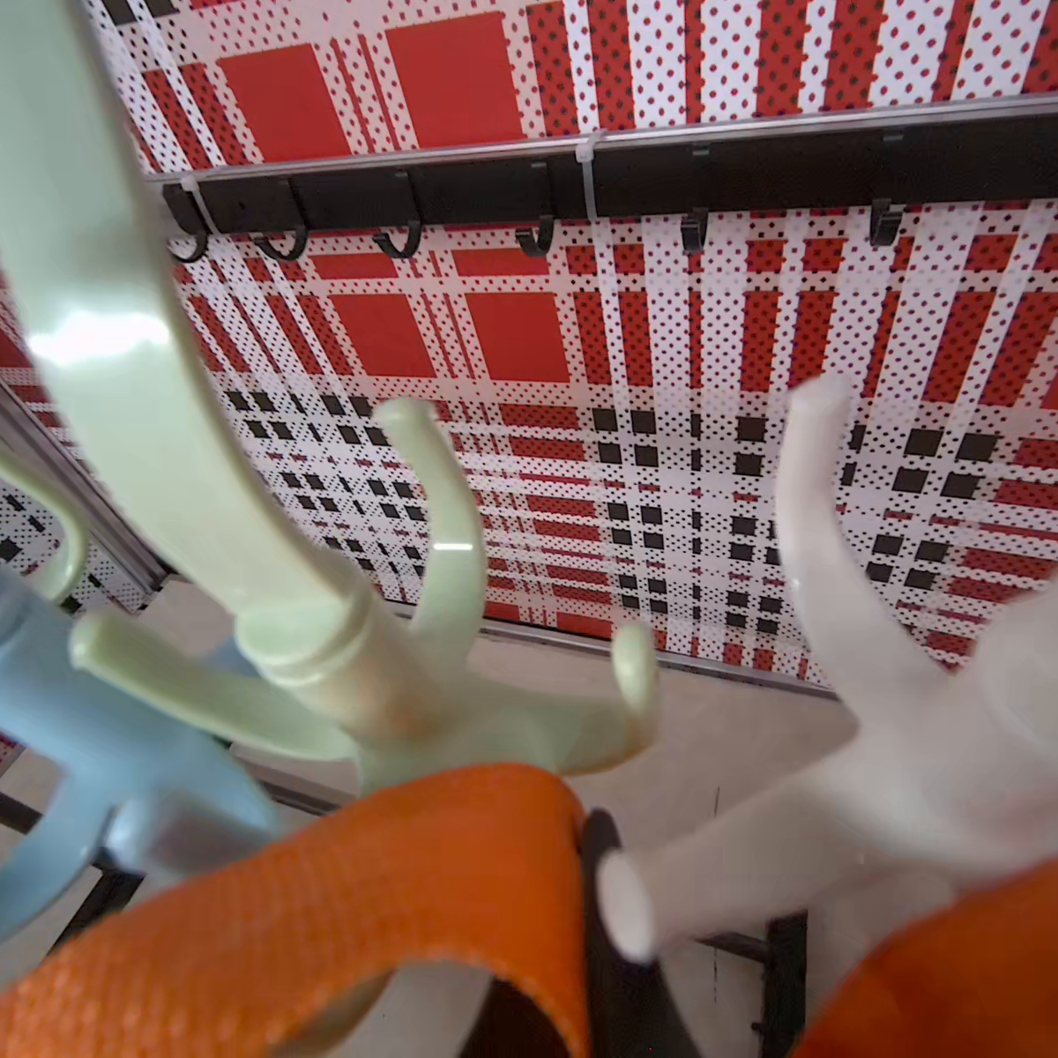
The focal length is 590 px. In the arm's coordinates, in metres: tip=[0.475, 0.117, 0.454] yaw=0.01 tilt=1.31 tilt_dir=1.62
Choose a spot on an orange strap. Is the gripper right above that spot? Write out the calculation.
Orange strap: at (497, 909)
Going straight down, the gripper lands at: (563, 858)
Error right in the picture: about -0.004 m
Error up in the picture: about -0.014 m
Picture right, in the arm's axes = (cos(yaw), sin(yaw)) = (cos(0.01), sin(0.01)) = (1.000, 0.010)
Picture up, in the arm's axes = (-sin(yaw), cos(yaw)) = (-0.010, 1.000)
Move = error right * picture right + error up * picture up = -0.004 * (1.000, 0.010) + (-0.014) * (-0.010, 1.000) = (-0.004, -0.014) m
Target = tip + move = (0.475, 0.117) + (-0.004, -0.014) = (0.471, 0.103) m
Distance to move = sqrt((-0.004)^2 + (-0.014)^2) = 0.015 m
Lined up (within 0.02 m)? 0.015 < 0.02, so yes
